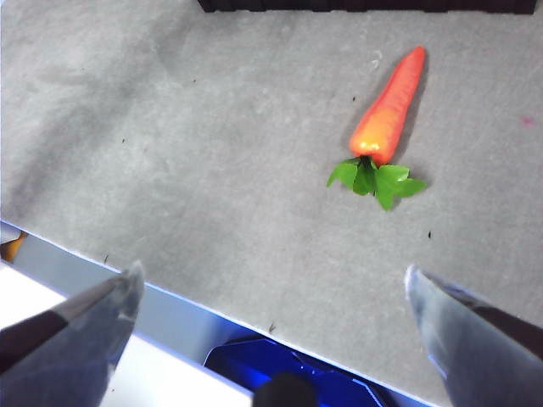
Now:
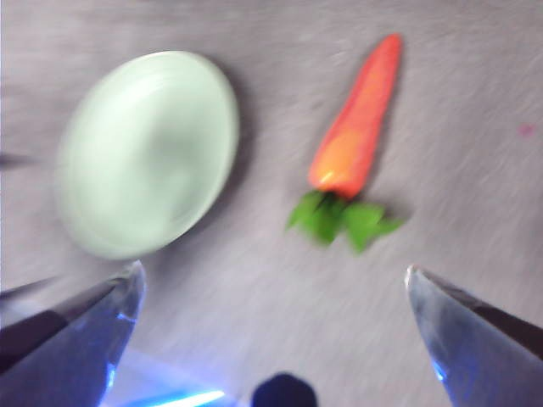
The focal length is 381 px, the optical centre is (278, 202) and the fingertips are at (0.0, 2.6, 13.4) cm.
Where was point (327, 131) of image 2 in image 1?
[362, 116]
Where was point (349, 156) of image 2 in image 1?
[383, 130]
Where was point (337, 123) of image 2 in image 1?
[372, 109]
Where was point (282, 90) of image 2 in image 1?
[325, 86]
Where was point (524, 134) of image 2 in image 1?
[525, 124]
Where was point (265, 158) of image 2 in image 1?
[309, 137]
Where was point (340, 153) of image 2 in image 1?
[376, 128]
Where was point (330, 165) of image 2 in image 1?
[367, 136]
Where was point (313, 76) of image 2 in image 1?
[351, 77]
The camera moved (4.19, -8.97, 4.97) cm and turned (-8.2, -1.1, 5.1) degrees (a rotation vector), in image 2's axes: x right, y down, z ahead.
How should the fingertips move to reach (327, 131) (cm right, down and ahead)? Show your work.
Same point in image 1: (362, 116)
Lens distortion: small
Corrected for the turn = (362, 116) rotated by (8.2, 1.1, -5.1) degrees = (363, 48)
Parallax in y = 48 - 131 = -83 px
Pixels from centre = 48 - 202 = -154 px
Depth = (focal length * move down - pixels from centre * move ahead) / parallax = (381 * (-8.97) - (-154) * 4.97) / (-83) = (-3417.57 - (-765.38)) / (-83) = -2652.19 / (-83) = 32.0 cm
Right of the camera = (x - centre x) * depth / focal length = (327 - 278) * 32.0 / 381 = 4.1 cm
Down from the camera = (y - centre y) * depth / focal length = (131 - 202) * 32.0 / 381 = -6.0 cm
From the fingertips = (right, down, depth) - fingertips = (4.1, -6.0, 32.0) - (0.0, 2.6, 13.4) = (4.1, -8.6, 18.6) cm
Between the fingers? no
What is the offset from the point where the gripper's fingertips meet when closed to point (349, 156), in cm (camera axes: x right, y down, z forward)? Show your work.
Same point in image 1: (383, 130)
Lens distortion: small
Corrected for the turn = (383, 130) rotated by (8.2, 1.1, -5.1) degrees = (386, 61)
Parallax in y = 61 - 156 = -95 px
Pixels from centre = 61 - 202 = -141 px
Depth = (focal length * move down - pixels from centre * move ahead) / parallax = (381 * (-8.97) - (-141) * 4.97) / (-95) = (-3417.57 - (-700.77)) / (-95) = -2716.8 / (-95) = 28.6 cm
Right of the camera = (x - centre x) * depth / focal length = (349 - 278) * 28.6 / 381 = 5.3 cm
Down from the camera = (y - centre y) * depth / focal length = (156 - 202) * 28.6 / 381 = -3.5 cm
From the fingertips = (right, down, depth) - fingertips = (5.3, -3.5, 28.6) - (0.0, 2.6, 13.4) = (5.3, -6.1, 15.2) cm
Between the fingers? no
